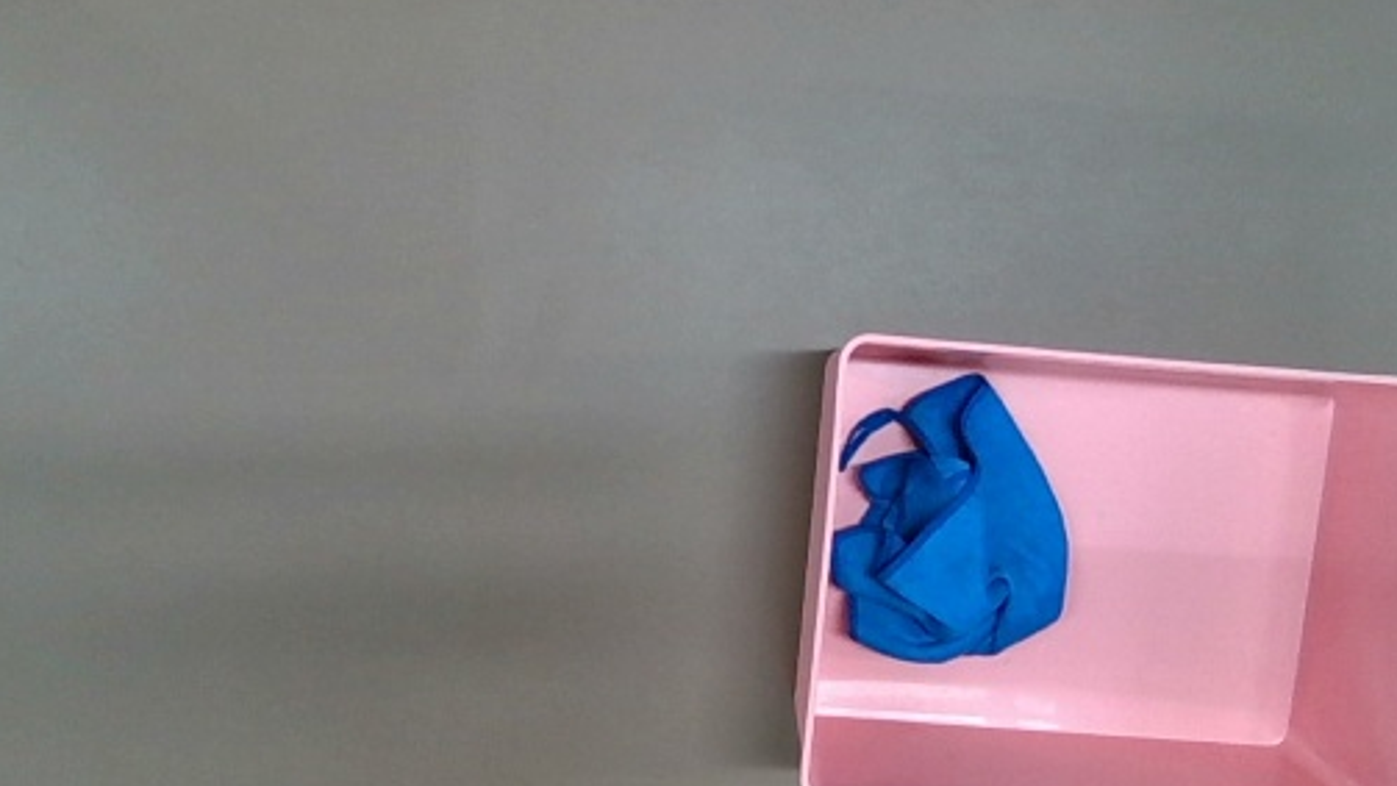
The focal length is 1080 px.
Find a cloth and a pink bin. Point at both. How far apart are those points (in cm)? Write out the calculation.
Cloth: at (951, 567), depth ≈ 59.1 cm
Pink bin: at (1234, 667), depth ≈ 64.4 cm
Offset across the image ≈ 19.8 cm
Depth offset = 64.4 - 59.1 = 5.3 cm
Total distance = sqrt(offset across the image^2 + depth offset^2) = sqrt(19.8^2 + 5.3^2) = 20.5 cm
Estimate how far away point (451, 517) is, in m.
0.634
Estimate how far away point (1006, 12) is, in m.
0.601
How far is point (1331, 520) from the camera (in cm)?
62.3
